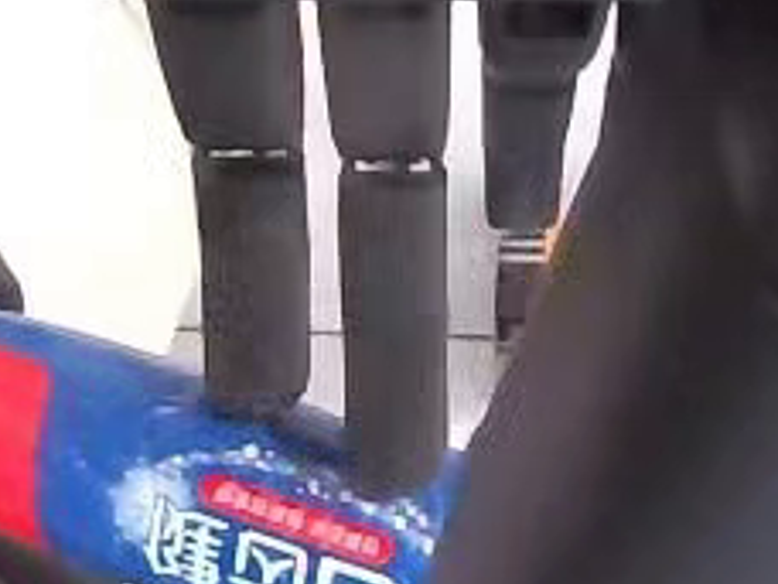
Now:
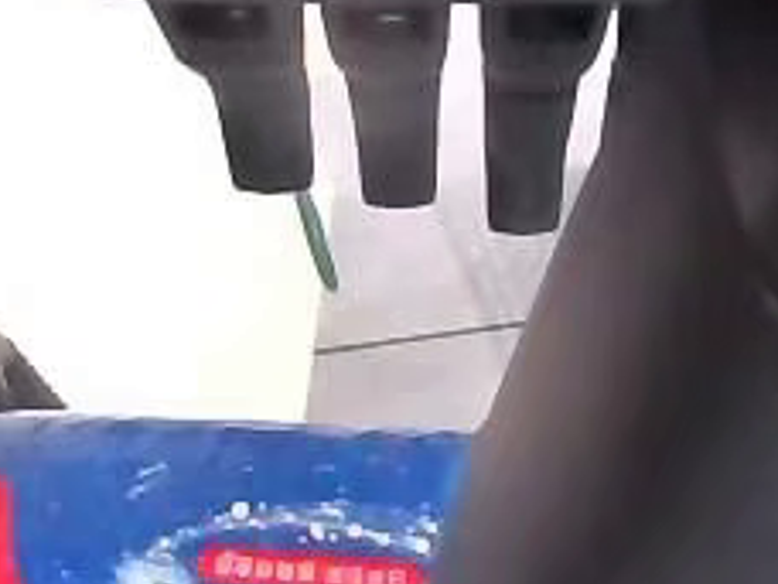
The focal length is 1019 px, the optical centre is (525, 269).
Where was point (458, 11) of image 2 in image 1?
on the gripper
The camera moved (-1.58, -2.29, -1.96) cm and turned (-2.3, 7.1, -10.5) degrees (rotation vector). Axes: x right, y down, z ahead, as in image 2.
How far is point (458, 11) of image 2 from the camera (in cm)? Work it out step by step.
In image 1: it moves with the camera, so can't triangulate
Depth by eye: about 11.1 cm
